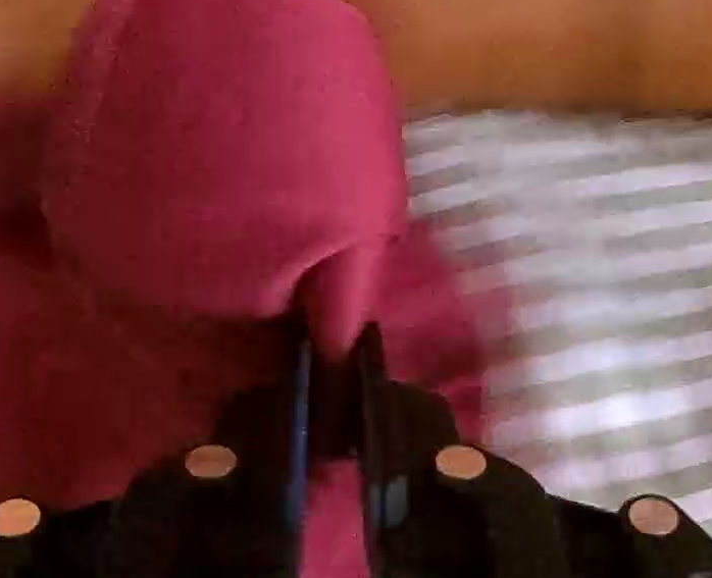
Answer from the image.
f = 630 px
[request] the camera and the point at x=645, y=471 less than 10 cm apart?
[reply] Nope
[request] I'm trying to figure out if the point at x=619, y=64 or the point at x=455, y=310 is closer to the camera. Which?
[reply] point at x=455, y=310
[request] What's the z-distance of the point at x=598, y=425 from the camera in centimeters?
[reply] 24.3
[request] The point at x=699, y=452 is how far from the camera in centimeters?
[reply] 23.1
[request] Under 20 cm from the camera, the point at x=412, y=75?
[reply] Nope
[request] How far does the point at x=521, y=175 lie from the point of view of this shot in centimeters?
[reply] 35.1
